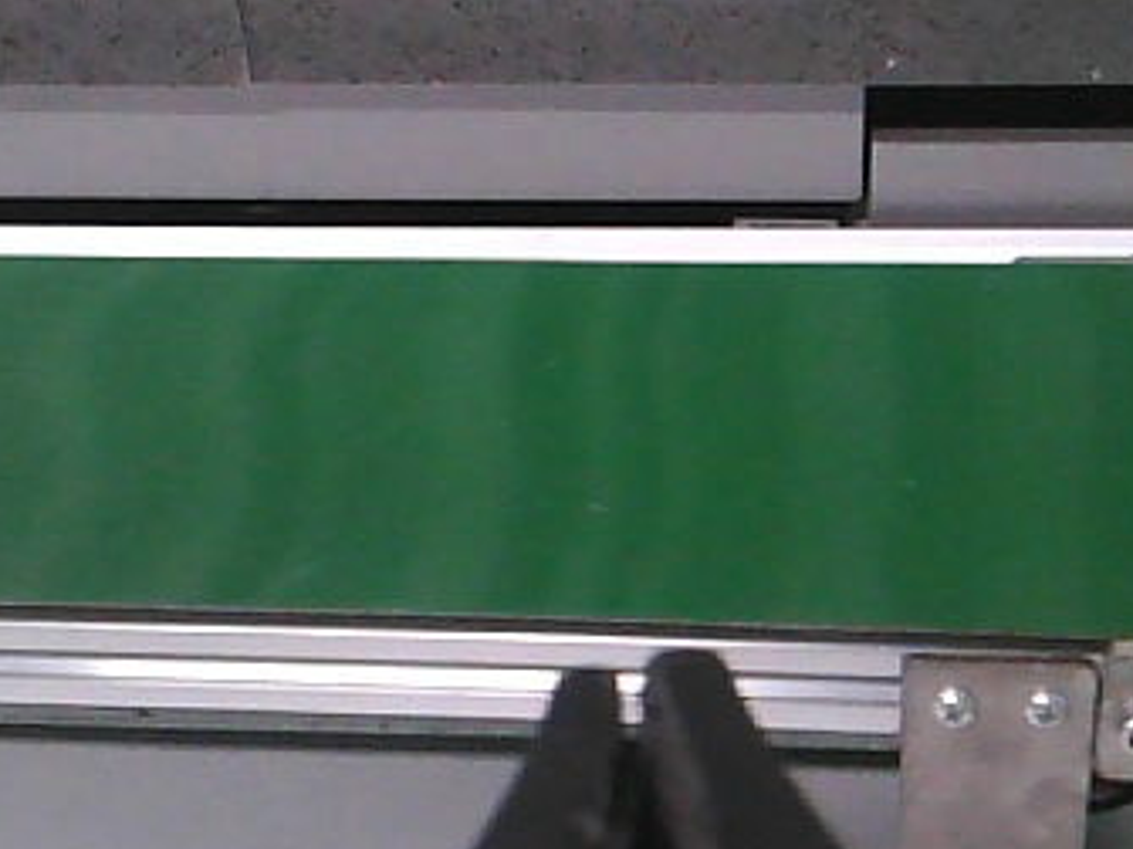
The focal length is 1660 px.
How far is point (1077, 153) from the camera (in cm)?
60.5
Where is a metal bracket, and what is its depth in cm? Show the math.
Position in the image: (992, 725)
Endpoints: (904, 801), (1087, 801)
Span in pixels = 1087 - 904 = 183 px
Real span ≈ 3.3 cm
Depth = focal length · real span / span in pixels = 1660 · 3.3 / 183 = 29.9 cm
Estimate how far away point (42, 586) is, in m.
0.32
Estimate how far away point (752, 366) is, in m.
0.39
